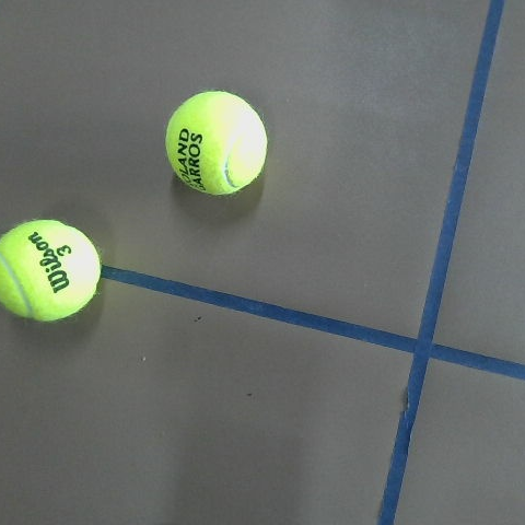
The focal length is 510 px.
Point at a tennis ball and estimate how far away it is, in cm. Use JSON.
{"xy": [216, 133], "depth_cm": 31.2}
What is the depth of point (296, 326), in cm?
35.8
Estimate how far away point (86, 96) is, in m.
0.394
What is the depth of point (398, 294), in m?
0.356
